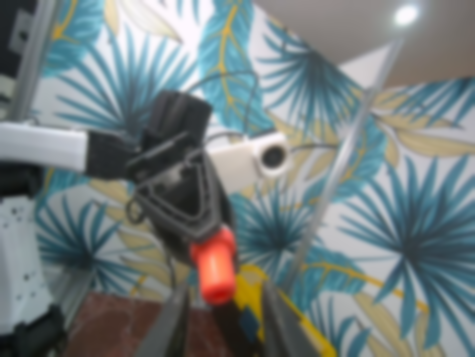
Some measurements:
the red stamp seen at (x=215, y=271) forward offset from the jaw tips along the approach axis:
0.6 cm
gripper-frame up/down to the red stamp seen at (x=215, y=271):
up 0.5 cm
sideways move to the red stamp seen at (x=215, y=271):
left 0.5 cm
